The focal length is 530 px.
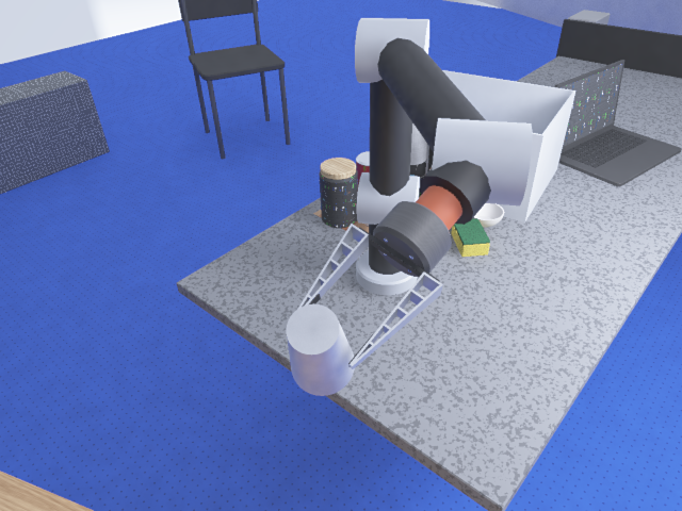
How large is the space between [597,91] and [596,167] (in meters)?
0.253

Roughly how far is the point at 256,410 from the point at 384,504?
466 mm

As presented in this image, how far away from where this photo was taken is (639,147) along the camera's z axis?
1.529 meters

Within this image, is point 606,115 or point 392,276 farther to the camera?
point 606,115

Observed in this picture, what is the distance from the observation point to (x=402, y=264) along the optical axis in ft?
1.900

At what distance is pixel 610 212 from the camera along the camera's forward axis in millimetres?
1285

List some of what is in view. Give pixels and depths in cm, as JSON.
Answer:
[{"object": "jar", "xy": [338, 192], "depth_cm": 119.7}, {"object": "cup", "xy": [319, 350], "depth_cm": 47.9}, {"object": "laptop", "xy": [600, 135], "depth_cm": 159.5}, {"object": "sponge", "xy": [471, 238], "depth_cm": 114.8}]

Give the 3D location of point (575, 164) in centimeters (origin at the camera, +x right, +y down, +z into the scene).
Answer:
(64.3, -24.9, 145.8)

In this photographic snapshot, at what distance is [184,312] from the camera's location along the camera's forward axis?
1.942m

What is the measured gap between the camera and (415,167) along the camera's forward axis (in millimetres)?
1193

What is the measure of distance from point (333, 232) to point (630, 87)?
1.388 meters

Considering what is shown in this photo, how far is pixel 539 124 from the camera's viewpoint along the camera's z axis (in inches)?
55.73

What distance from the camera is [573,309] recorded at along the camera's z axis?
1.020m

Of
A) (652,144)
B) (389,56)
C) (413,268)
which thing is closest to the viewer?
(413,268)

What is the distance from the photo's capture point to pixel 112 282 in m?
2.092

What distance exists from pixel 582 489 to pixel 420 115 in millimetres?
1154

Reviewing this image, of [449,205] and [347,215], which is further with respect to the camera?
[347,215]

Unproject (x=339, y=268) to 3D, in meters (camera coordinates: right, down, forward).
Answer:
(-0.002, 0.014, 0.568)
